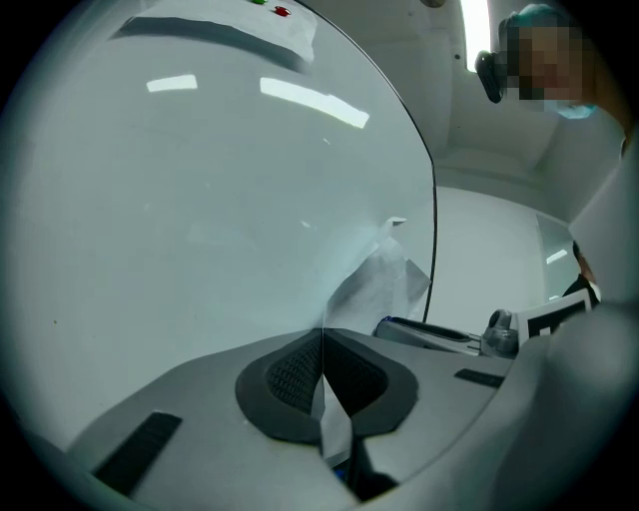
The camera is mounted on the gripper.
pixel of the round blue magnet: No round blue magnet in view.
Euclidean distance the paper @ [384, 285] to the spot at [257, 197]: 148 mm.
